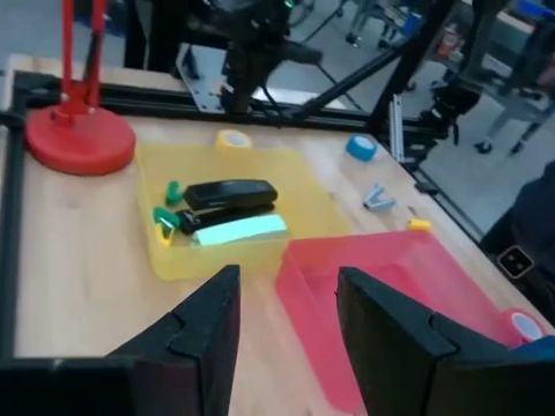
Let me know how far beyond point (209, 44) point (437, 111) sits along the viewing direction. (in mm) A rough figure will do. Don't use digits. two hundred five millimetres
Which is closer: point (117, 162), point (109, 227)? point (109, 227)
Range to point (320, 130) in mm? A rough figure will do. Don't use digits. eight hundred thirty-one millimetres
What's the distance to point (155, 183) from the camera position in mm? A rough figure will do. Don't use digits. five hundred four millimetres
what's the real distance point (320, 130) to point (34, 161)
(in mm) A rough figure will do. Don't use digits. five hundred sixty-two millimetres
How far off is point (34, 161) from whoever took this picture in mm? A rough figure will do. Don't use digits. four hundred sixty-two millimetres
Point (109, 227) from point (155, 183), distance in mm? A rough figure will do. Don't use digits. ninety-seven millimetres
